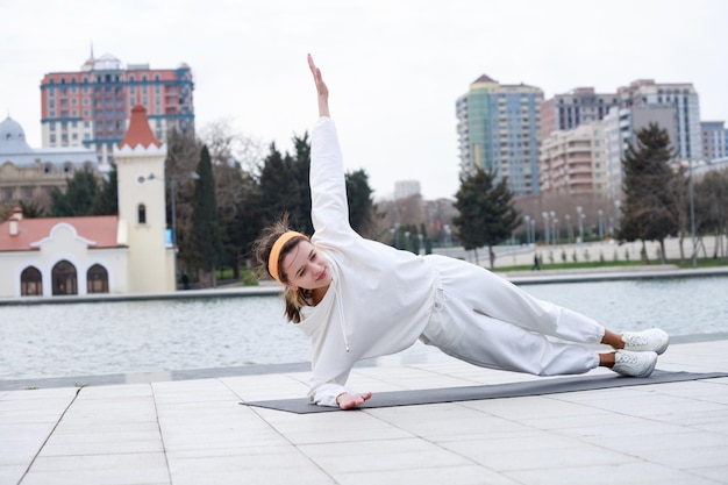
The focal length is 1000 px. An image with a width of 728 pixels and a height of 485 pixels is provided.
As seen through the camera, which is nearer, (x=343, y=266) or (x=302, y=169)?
(x=343, y=266)

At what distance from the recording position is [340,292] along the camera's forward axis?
5.56m

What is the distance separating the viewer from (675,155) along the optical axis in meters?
51.0

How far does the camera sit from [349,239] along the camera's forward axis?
18.4 ft

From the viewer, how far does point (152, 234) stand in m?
49.8

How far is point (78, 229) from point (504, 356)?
45501mm

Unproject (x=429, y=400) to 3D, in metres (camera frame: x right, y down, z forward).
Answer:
(0.37, 0.89, 5.65)

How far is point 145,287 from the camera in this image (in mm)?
49062

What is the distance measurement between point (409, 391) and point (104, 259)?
43397 millimetres

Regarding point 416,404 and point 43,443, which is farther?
point 416,404

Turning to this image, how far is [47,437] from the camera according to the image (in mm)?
4859

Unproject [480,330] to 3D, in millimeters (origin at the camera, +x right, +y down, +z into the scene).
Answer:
(657, 497, 5641)

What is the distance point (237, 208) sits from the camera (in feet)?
192

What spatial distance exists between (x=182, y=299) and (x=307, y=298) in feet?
109

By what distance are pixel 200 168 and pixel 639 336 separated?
46.2 meters

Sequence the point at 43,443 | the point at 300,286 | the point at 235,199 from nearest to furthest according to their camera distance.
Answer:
the point at 43,443, the point at 300,286, the point at 235,199

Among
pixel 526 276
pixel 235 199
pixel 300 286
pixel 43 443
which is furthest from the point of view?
pixel 235 199

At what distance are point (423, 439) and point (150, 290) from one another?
45980 mm

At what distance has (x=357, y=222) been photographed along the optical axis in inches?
2377

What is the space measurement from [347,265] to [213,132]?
195 feet

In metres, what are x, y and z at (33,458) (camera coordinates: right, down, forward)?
(-1.40, 0.91, 4.24)

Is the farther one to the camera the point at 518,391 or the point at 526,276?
the point at 526,276

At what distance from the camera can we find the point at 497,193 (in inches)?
2309
